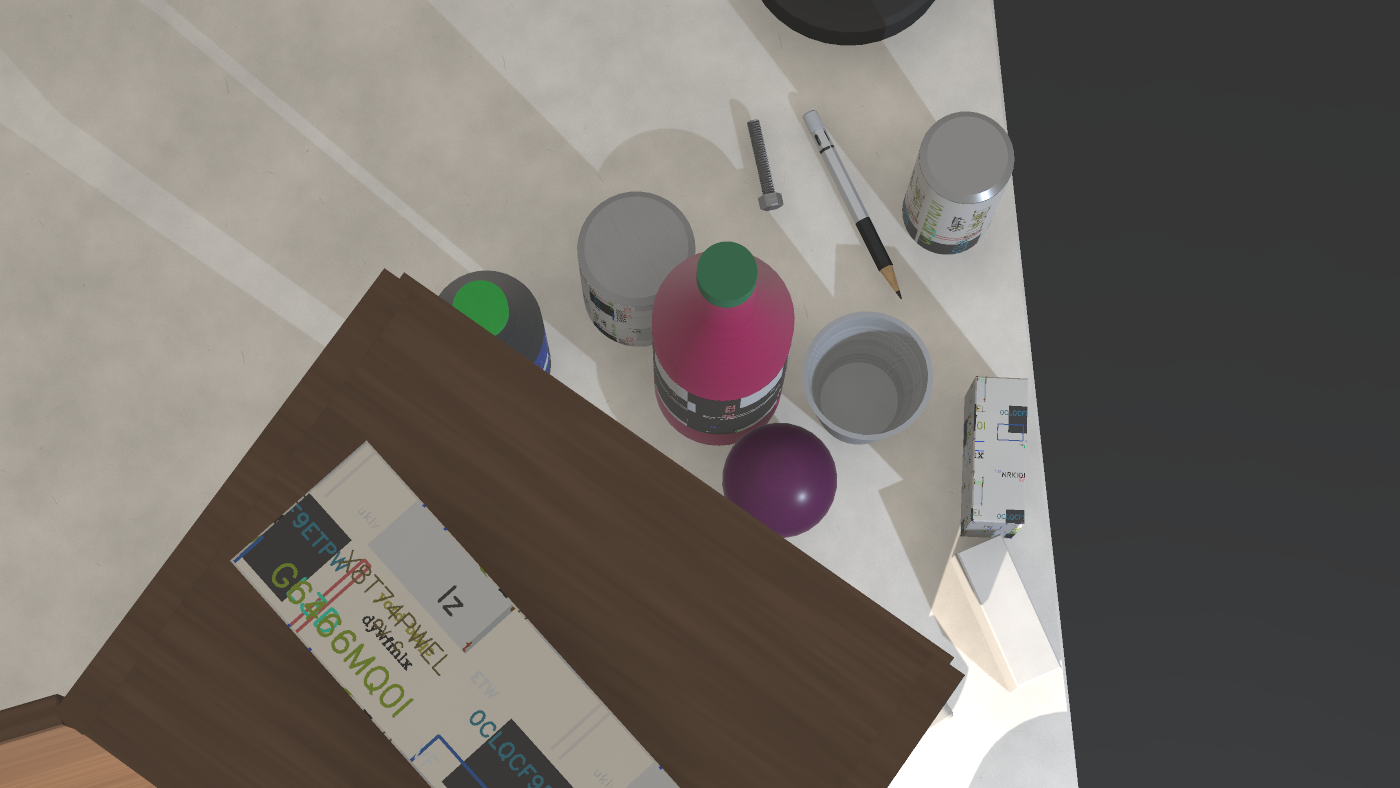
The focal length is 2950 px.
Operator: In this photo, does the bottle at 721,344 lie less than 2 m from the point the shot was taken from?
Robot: yes
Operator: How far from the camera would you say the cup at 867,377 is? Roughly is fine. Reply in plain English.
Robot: The cup at 867,377 sits 1.7 m from the camera.
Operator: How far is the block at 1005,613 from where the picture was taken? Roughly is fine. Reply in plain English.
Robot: From the lens, the block at 1005,613 is about 1.7 m away.
